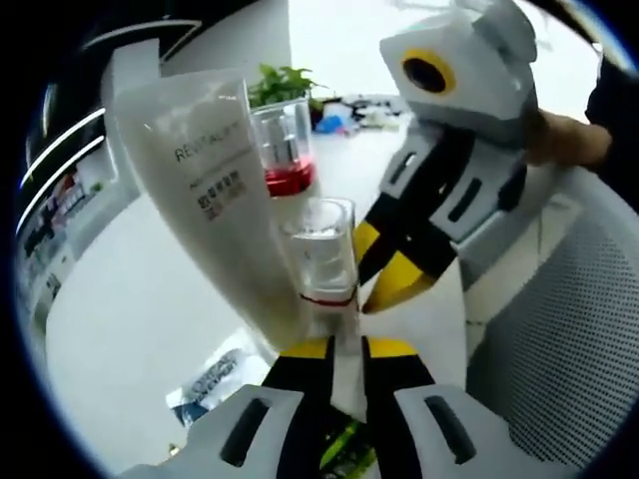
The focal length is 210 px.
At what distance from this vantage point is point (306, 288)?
93mm

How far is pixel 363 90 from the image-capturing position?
1635mm

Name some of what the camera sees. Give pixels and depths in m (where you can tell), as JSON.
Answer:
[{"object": "small white bottle", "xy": [321, 250], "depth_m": 0.080}, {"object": "tall white tube", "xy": [216, 190], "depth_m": 0.060}, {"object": "grey mesh chair", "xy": [559, 329]}, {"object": "blue-and-white packet", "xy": [216, 384], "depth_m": 0.127}, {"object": "round white table", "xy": [130, 309]}]

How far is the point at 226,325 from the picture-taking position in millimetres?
176

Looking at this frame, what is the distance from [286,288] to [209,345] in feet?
0.439

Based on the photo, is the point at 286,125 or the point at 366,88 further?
the point at 366,88

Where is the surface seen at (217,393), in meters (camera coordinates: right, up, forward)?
(-0.101, -0.122, 0.120)

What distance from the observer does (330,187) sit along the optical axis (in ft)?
1.237

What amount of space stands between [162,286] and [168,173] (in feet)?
0.914

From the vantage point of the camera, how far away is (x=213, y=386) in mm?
125

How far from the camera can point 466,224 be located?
0.086 meters

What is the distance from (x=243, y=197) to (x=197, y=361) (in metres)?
0.175

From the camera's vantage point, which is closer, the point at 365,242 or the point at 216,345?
the point at 365,242

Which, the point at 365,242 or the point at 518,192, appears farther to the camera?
the point at 365,242

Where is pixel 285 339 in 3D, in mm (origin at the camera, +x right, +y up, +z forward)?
(-33, -56, 116)

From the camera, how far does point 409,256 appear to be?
10.6cm

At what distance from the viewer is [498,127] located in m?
0.064

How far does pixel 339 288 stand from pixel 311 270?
0.055ft
